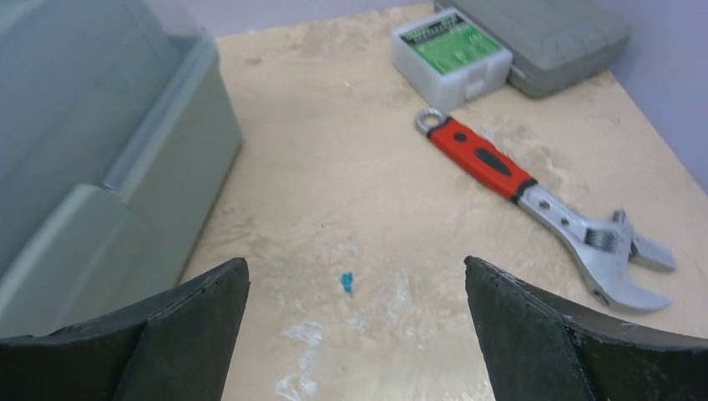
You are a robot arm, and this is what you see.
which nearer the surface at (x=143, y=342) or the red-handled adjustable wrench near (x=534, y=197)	the surface at (x=143, y=342)
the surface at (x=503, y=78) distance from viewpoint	37.5 centimetres
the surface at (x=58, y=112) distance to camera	20.4 centimetres
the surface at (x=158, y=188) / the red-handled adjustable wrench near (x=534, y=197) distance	29.1 centimetres
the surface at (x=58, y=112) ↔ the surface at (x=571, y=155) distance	39.1 centimetres
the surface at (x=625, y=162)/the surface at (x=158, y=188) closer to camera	the surface at (x=158, y=188)
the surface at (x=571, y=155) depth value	33.5 centimetres
